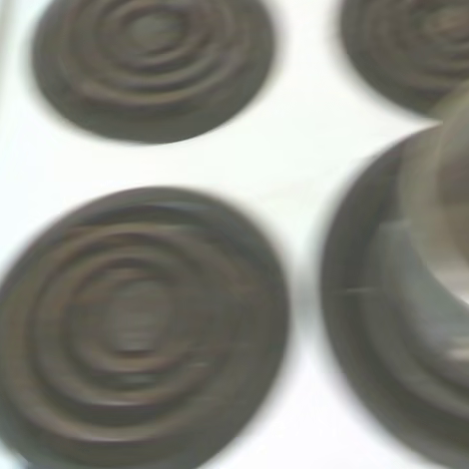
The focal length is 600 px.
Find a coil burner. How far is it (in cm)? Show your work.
Location: (151, 65)
Endpoints: (34, 66), (269, 66)
Span in pixels = 269 − 34 = 235 px
Real span ≈ 17.0 cm
Depth = focal length × real span ÷ span in pixels = 600 × 17.0 ÷ 235 = 43.4 cm
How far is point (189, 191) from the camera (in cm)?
39.2
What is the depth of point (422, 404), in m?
0.34
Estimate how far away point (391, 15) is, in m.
0.45
